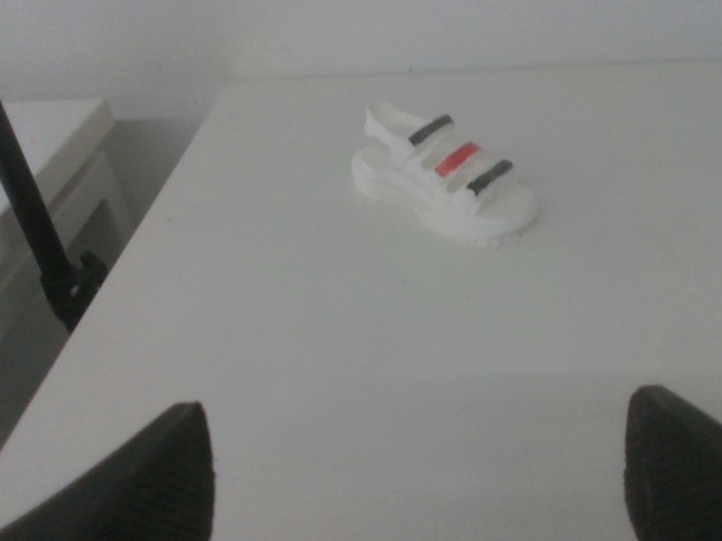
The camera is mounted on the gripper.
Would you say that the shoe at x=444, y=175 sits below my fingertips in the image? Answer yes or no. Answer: No.
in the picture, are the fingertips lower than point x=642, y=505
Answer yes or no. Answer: No.
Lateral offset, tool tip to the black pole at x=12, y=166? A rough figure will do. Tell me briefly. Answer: Probably 0.24 metres to the left.
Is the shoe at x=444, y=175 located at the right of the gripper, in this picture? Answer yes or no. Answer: Yes.
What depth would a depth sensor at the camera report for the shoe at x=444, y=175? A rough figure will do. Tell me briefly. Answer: Looks like 0.39 metres.
